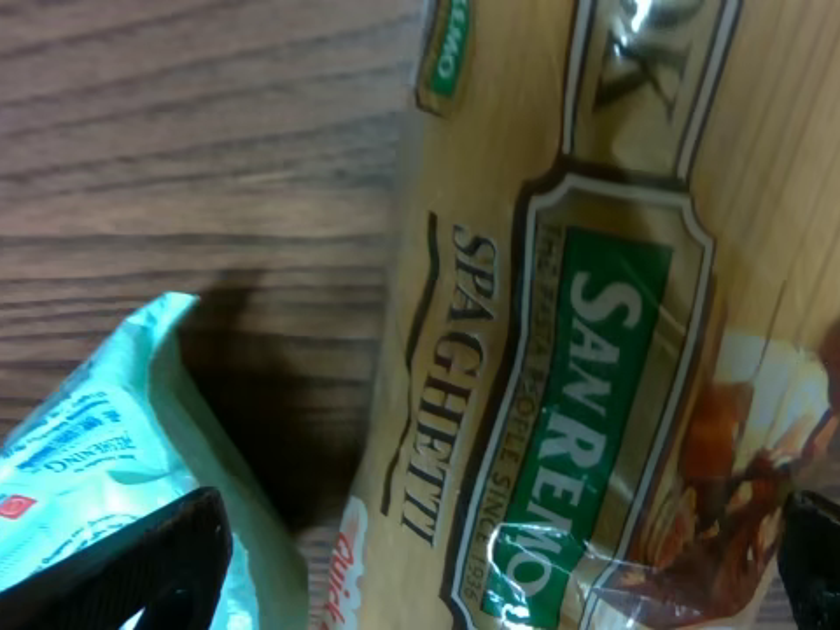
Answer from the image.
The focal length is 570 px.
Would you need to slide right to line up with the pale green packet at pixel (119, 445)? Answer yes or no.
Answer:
no
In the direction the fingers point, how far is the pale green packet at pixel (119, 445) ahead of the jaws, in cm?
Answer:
It's 1.1 cm.
